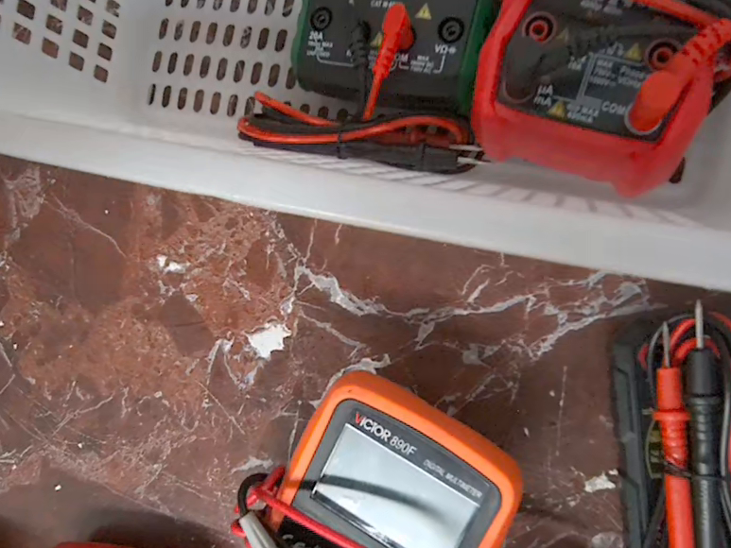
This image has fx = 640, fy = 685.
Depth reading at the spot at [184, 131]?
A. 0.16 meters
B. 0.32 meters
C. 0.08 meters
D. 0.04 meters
B. 0.32 meters
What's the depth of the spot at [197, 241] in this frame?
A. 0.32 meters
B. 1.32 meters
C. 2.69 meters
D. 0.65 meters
A. 0.32 meters
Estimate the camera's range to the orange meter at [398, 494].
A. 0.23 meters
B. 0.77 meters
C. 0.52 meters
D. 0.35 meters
A. 0.23 meters
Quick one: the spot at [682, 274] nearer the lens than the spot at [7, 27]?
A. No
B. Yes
B. Yes
